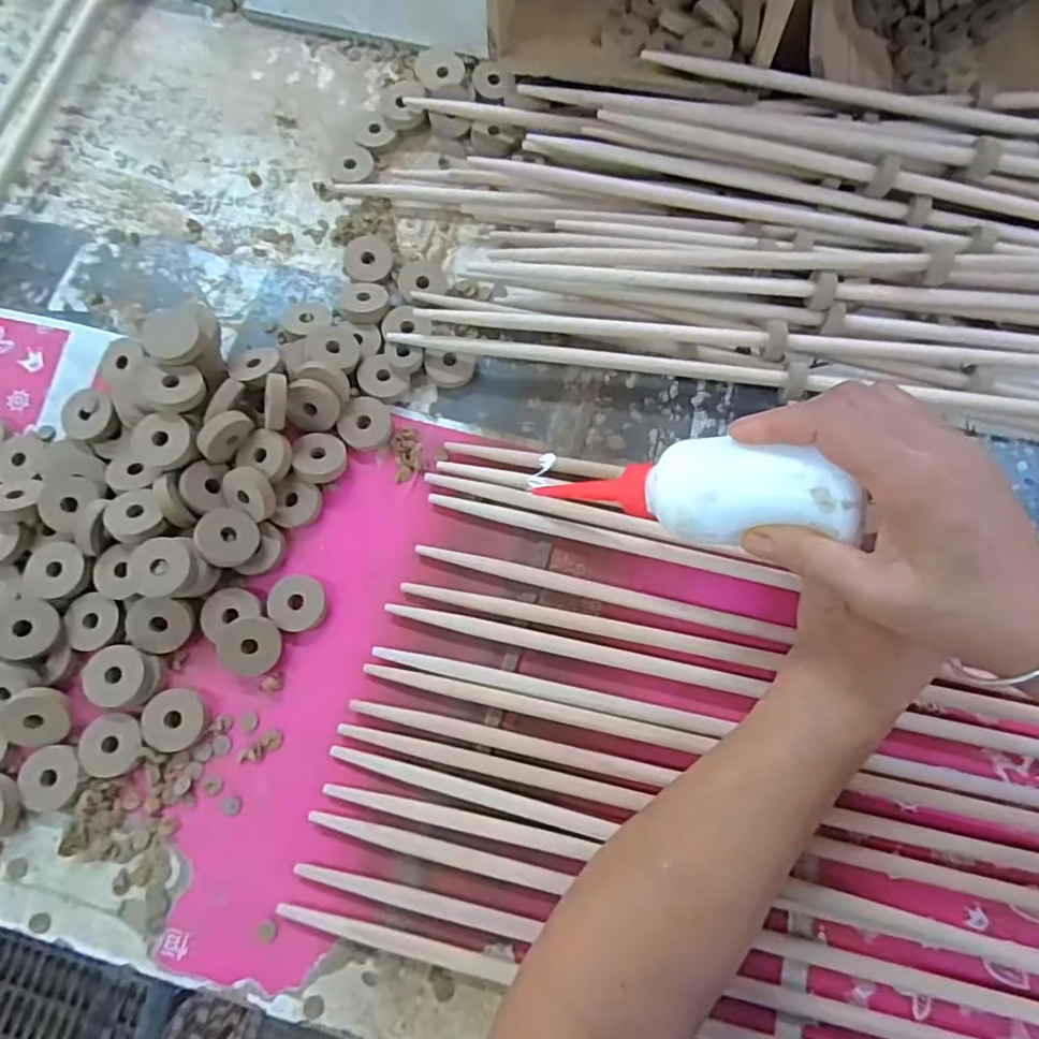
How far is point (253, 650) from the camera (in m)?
0.371
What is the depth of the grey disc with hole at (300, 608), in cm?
38.2
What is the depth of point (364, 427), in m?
0.413
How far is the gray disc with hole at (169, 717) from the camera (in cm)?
36.5
